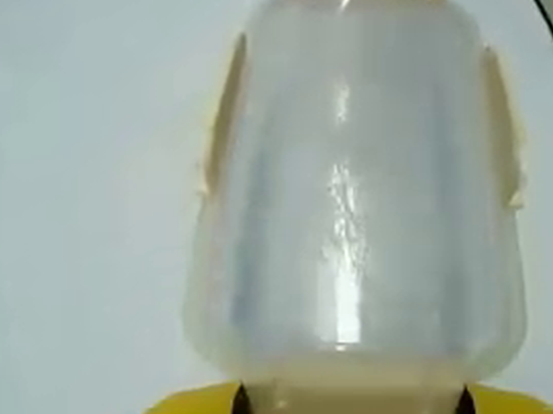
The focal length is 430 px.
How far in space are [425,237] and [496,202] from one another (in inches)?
1.47

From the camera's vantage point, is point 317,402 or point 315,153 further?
point 315,153

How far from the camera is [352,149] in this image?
0.180 m

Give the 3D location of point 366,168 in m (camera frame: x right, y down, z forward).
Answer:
(0.037, -0.016, 0.177)

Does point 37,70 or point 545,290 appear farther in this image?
point 37,70

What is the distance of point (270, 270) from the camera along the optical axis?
0.169 metres

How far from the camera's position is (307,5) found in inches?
7.68

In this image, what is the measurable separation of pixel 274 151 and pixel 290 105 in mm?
23

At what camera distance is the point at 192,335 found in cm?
20.5

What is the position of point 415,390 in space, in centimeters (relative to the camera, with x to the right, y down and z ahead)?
(3.5, 5.0, 10.5)

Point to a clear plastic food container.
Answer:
[356, 190]

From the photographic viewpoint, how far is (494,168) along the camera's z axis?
0.170 meters

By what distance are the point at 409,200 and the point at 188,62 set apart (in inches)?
7.69

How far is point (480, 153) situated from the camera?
0.173 m

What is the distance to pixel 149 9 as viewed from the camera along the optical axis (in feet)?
1.075

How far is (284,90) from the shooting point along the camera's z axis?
0.627 feet

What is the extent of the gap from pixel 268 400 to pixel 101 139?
0.706 feet

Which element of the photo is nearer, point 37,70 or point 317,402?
point 317,402
